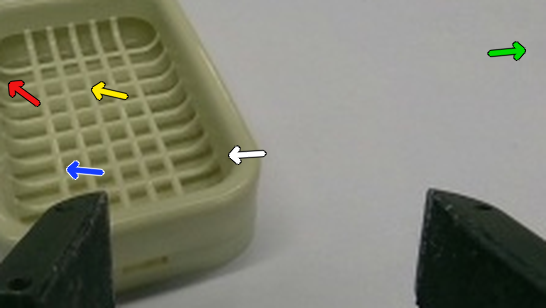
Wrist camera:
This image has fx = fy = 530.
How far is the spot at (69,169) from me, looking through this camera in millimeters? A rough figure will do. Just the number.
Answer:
175
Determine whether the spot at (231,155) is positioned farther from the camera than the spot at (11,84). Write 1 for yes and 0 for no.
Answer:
0
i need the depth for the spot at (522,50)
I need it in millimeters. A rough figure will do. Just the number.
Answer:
281
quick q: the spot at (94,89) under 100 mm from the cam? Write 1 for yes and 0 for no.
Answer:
0
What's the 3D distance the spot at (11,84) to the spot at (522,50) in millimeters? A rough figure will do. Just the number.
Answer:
239
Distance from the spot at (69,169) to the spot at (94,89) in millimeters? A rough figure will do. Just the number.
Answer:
37
